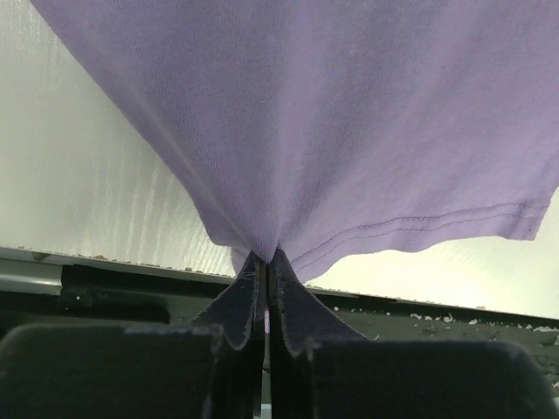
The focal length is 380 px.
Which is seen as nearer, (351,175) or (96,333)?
(96,333)

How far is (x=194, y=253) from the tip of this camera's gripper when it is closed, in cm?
3.8

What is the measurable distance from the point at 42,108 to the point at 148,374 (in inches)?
4.45

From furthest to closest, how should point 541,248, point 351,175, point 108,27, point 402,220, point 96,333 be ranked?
point 541,248 → point 402,220 → point 351,175 → point 108,27 → point 96,333

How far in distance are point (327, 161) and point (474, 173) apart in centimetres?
7.1

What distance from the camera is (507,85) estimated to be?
0.14 meters

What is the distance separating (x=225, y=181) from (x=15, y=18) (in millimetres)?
74

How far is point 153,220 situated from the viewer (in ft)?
0.49

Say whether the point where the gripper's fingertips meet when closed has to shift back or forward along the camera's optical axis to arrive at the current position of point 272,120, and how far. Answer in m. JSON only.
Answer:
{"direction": "back", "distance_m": 0.023}

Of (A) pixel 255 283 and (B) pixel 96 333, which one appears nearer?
(B) pixel 96 333

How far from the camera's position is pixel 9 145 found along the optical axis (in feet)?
0.39

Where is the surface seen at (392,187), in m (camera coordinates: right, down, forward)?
(0.048, -0.010, 0.163)

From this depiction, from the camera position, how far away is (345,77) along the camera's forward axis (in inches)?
4.92

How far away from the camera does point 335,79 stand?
12.5 centimetres

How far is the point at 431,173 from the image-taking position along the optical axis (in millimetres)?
162

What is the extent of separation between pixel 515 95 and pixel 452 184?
42mm

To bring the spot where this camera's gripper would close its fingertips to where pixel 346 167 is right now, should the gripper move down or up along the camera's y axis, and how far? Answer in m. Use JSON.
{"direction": "up", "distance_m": 0.035}

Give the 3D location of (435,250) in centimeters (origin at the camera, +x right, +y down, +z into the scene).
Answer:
(8.1, 2.1, 19.8)

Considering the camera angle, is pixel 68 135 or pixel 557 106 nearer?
pixel 68 135

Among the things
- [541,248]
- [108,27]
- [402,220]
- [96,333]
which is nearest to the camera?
[96,333]

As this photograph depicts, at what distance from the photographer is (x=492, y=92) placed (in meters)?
0.14

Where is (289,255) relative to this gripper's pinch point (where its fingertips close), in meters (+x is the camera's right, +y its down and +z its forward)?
(0.009, 0.001, 0.016)

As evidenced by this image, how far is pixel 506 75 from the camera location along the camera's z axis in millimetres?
138

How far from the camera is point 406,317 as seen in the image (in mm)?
239

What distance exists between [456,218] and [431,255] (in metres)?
0.03

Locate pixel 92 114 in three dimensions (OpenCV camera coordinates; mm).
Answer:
(-60, -30, 118)

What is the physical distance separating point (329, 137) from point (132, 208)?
0.08 m
